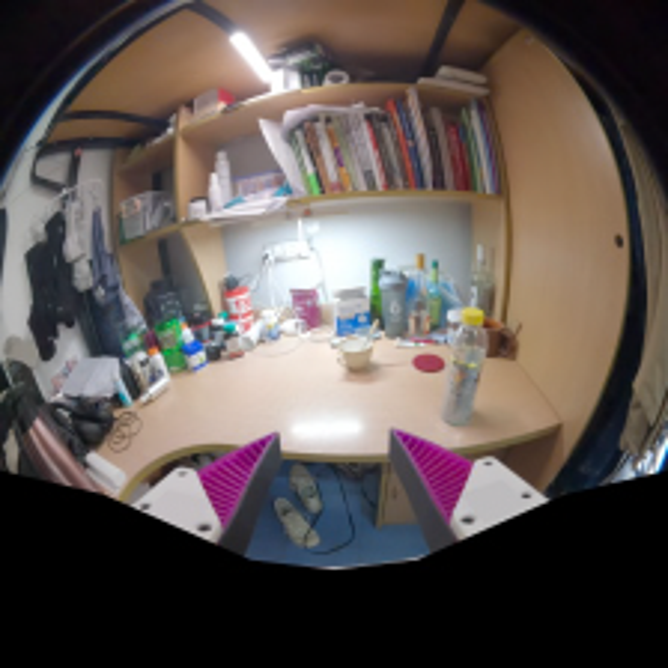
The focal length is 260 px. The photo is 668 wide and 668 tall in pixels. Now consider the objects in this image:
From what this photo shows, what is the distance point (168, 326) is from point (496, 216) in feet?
3.653

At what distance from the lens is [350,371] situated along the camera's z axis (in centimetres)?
71.6

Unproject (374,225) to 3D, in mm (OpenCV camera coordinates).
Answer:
(160, -445, 1009)

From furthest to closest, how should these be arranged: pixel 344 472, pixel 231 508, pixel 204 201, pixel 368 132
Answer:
pixel 344 472, pixel 204 201, pixel 368 132, pixel 231 508

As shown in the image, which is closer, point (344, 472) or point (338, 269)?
point (338, 269)

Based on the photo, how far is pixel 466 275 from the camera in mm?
1046

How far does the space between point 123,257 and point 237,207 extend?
0.541 metres

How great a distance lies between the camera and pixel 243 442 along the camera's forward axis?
1.572 ft

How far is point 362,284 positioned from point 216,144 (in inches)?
35.39

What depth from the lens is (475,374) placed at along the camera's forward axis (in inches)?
16.53

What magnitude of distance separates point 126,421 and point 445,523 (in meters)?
0.777

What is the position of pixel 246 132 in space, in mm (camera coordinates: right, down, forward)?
(-351, -783, 742)

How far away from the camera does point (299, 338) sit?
0.947 metres

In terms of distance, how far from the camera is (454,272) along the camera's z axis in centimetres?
104.8

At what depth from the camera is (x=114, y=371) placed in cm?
53.6

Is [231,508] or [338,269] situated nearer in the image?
[231,508]

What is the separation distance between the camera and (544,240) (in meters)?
0.448

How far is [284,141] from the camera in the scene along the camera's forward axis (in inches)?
23.95

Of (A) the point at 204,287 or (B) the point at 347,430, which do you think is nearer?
(B) the point at 347,430

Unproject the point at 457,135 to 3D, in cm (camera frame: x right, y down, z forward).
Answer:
(36.6, -59.1, 53.8)

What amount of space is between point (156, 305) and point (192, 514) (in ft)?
3.276

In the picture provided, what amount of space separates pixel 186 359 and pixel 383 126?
931 mm

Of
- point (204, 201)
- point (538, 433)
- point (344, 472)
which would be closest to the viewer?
point (538, 433)
